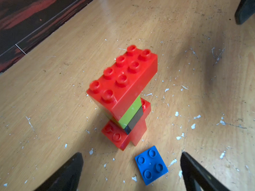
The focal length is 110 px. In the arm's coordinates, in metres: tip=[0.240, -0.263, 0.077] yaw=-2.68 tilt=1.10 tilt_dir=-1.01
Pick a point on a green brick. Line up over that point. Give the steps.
Green brick: pixel (130, 112)
Spot straight below the gripper: (136, 163)
Gap right in the picture ≈ 0.005 m (measured in the arm's xy plane; from this camera angle, the point appears left of the landing spot)
Gap up in the picture ≈ 0.032 m
Picture right, in the arm's axes = (cos(yaw), sin(yaw)) = (cos(-2.68), sin(-2.68)) = (-0.895, -0.445)
Picture up, in the arm's axes = (-sin(yaw), cos(yaw)) = (0.445, -0.895)
Move = gap right × picture right + gap up × picture up = 0.005 × (-0.895, -0.445) + 0.032 × (0.445, -0.895) = (0.010, -0.031) m
New position = tip + move = (0.240, -0.263) + (0.010, -0.031) = (0.250, -0.294) m
Length of the move = √(0.010² + (-0.031)²) = 0.033 m
Already lined up (within 0.02 m)? 0.033 ≥ 0.02, so no
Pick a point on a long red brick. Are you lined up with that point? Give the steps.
Long red brick: pixel (121, 71)
Spot straight below the gripper: (136, 163)
Gap right in the picture ≈ 0.003 m
Gap up in the picture ≈ 0.055 m
Picture right, in the arm's axes = (cos(yaw), sin(yaw)) = (cos(-2.68), sin(-2.68)) = (-0.895, -0.445)
Picture up, in the arm's axes = (-sin(yaw), cos(yaw)) = (0.445, -0.895)
Move = gap right × picture right + gap up × picture up = 0.003 × (-0.895, -0.445) + 0.055 × (0.445, -0.895) = (0.022, -0.051) m
New position = tip + move = (0.240, -0.263) + (0.022, -0.051) = (0.262, -0.314) m
Length of the move = √(0.022² + (-0.051)²) = 0.056 m
Lined up (within 0.02 m)? 0.056 ≥ 0.02, so no
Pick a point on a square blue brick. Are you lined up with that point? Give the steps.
Square blue brick: pixel (150, 165)
Spot straight below the gripper: (136, 163)
Gap right in the picture ≈ 0.017 m
Gap up in the picture ≈ -0.002 m
Picture right, in the arm's axes = (cos(yaw), sin(yaw)) = (cos(-2.68), sin(-2.68)) = (-0.895, -0.445)
Picture up, in the arm's axes = (-sin(yaw), cos(yaw)) = (0.445, -0.895)
Move = gap right × picture right + gap up × picture up = 0.017 × (-0.895, -0.445) + (-0.002) × (0.445, -0.895) = (-0.016, -0.006) m
New position = tip + move = (0.240, -0.263) + (-0.016, -0.006) = (0.224, -0.269) m
Length of the move = √((-0.016)² + (-0.006)²) = 0.017 m
Lined up (within 0.02 m)? 0.017 < 0.02, so yes
